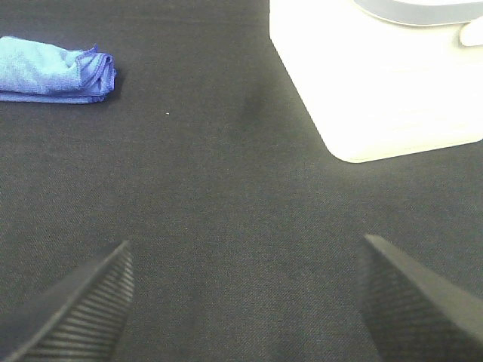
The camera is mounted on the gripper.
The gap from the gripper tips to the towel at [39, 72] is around 0.432 meters.
